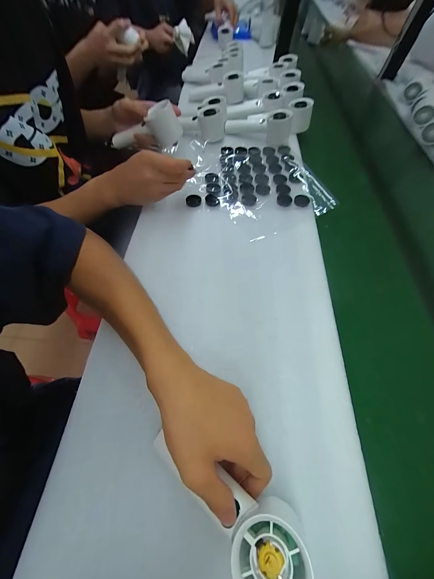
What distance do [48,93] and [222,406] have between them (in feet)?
1.964

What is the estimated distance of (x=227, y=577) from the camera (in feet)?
0.646

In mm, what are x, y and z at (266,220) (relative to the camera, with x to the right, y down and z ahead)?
(92, -131, 436)

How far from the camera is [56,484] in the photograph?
22.4 cm

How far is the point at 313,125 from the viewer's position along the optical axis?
58.7cm

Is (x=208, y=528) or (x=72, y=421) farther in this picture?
(x=72, y=421)

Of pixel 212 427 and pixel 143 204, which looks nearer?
pixel 212 427

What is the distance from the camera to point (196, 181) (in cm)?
49.1

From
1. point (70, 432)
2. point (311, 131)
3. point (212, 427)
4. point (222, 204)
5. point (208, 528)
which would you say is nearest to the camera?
point (212, 427)

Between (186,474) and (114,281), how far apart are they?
0.177 m

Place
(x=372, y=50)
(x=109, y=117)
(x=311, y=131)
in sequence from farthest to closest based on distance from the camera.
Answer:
(x=372, y=50)
(x=311, y=131)
(x=109, y=117)

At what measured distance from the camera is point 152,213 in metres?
0.435

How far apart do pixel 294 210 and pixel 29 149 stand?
47.7cm

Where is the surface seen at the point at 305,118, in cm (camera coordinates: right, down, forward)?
(22.1, -42.5, 57.5)

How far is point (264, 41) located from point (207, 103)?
73.2 cm

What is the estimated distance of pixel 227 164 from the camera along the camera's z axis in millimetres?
522

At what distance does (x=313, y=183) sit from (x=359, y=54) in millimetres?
811

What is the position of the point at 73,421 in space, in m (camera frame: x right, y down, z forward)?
(-0.157, 0.145, 0.253)

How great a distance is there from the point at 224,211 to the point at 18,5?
19.33 inches

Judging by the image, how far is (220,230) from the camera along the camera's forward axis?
43.7cm

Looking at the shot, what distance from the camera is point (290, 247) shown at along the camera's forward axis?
399 mm

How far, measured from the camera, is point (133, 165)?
0.367 m

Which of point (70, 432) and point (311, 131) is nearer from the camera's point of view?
point (70, 432)
